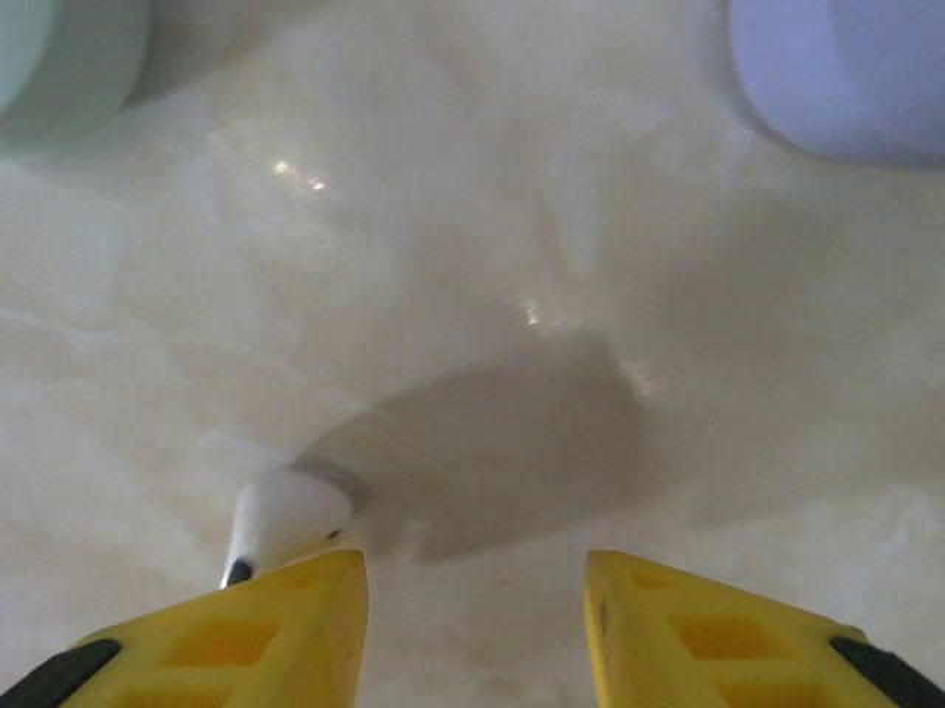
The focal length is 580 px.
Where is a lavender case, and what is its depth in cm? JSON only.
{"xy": [849, 74], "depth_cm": 5.9}
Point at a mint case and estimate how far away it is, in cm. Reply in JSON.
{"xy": [67, 59], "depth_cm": 5.6}
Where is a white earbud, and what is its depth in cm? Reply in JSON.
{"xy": [281, 524], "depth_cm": 8.8}
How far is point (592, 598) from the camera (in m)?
0.089
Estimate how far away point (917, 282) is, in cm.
9.0
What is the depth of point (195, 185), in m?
0.078
